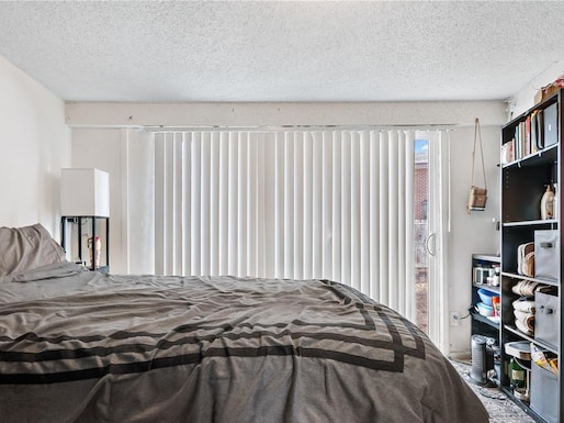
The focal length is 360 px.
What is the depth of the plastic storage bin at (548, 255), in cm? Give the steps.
Endpoints: (546, 229), (547, 279)
Physical span ≈ 29.6 cm
Span in pixels = √((547 − 546)² + (279 − 229)²) = 50 px
Depth = focal length × physical span ÷ span in pixels = 360 × 29.6 ÷ 50 = 213.1 cm
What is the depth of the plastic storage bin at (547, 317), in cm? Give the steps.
Endpoints: (547, 293), (546, 344)
Physical span ≈ 30.3 cm
Span in pixels = √((547 − 546)² + (344 − 293)²) = 51 px
Depth = focal length × physical span ÷ span in pixels = 360 × 30.3 ÷ 51 = 213.9 cm
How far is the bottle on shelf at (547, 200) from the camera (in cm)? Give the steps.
Endpoints: (548, 184), (546, 219)
Physical span ≈ 22.8 cm
Span in pixels = √((548 − 546)² + (219 − 184)²) = 35 px
Depth = focal length × physical span ÷ span in pixels = 360 × 22.8 ÷ 35 = 234.5 cm
